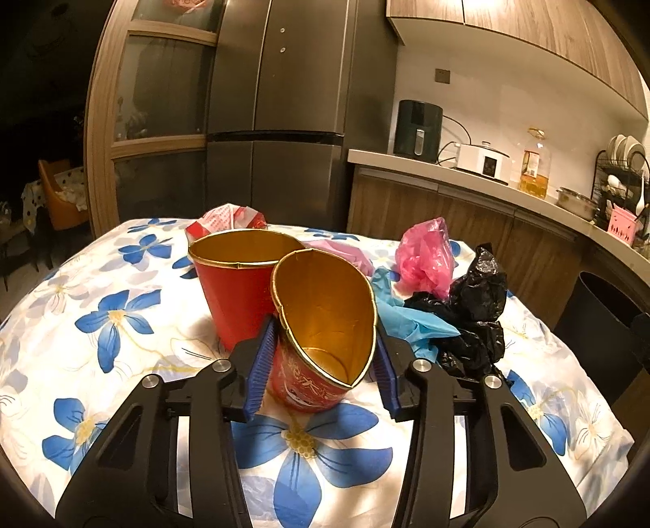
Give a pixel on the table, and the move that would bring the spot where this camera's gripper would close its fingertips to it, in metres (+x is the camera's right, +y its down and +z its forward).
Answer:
[121,325], offset (-0.178, 0.024, 0.030)

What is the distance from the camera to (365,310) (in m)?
0.125

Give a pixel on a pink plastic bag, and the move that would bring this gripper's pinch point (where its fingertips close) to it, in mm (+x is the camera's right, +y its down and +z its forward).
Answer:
(427, 255), offset (114, -38, 121)

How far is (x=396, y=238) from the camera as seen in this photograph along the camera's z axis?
2.950 feet

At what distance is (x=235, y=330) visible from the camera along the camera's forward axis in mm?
157

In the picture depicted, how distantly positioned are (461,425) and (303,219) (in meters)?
0.843

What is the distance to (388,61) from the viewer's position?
926mm

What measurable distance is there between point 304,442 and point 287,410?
0.026 metres

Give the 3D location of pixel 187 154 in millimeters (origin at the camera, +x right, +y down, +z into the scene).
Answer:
(-688, -535, 1053)

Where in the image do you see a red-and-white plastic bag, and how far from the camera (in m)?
(228, 219), 0.252 m

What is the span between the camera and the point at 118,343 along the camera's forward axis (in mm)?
142

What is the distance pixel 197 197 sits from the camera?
121.0 centimetres

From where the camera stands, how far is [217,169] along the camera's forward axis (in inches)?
41.46

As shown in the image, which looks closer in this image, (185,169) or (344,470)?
(344,470)

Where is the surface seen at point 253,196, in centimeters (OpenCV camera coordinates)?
(-28.8, -25.9, 98.7)

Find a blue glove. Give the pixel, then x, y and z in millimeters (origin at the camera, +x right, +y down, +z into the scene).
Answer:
[410,317], at (58, 39, 153)

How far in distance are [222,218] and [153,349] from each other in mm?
153

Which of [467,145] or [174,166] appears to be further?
[174,166]

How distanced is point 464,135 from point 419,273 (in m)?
1.217

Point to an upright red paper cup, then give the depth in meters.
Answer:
(235, 284), 0.139 meters

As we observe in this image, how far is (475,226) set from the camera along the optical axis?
73.5 cm

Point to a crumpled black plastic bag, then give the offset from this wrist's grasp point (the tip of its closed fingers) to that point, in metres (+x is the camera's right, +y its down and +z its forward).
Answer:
[475, 308], offset (0.111, 0.001, 0.021)
